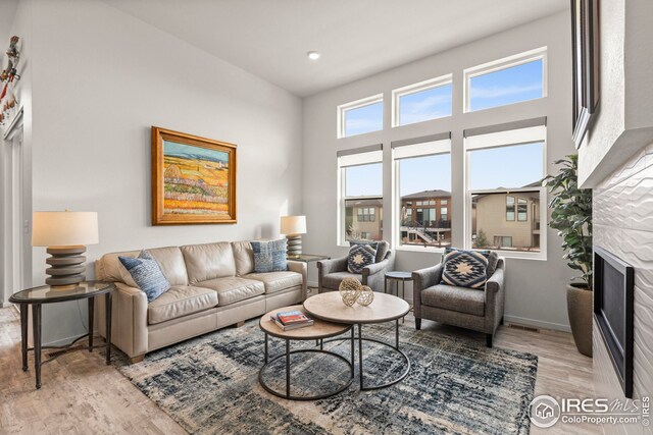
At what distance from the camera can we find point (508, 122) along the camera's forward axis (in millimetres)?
3574

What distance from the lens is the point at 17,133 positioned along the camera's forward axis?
3.52 metres

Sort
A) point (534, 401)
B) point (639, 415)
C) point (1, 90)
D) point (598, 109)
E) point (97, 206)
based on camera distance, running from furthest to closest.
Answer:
point (1, 90), point (97, 206), point (534, 401), point (598, 109), point (639, 415)

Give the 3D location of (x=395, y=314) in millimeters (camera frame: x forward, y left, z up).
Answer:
(2279, -487, -685)

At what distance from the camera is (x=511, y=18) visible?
11.1 feet

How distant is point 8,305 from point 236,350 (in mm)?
3430

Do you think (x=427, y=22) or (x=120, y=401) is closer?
(x=120, y=401)

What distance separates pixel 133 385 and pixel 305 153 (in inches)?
161

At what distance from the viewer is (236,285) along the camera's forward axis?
3.38 m

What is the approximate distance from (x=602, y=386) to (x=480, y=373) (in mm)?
785

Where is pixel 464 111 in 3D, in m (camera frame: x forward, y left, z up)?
(3.91, -1.68, 1.29)

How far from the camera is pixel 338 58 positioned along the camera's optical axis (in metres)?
4.19

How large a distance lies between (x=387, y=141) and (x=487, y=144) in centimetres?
131

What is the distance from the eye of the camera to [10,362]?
8.38 ft

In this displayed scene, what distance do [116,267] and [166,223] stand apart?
0.83 metres

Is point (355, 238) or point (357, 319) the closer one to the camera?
point (357, 319)

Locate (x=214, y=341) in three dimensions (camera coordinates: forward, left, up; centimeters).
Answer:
(298, 103, -115)

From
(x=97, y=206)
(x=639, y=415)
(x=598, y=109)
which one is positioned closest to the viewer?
(x=639, y=415)

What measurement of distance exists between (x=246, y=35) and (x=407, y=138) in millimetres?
2349

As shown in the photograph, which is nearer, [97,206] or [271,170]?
[97,206]

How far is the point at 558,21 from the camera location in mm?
3279

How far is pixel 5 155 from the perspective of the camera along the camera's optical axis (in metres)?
3.90

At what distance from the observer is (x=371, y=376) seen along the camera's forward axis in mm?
2328
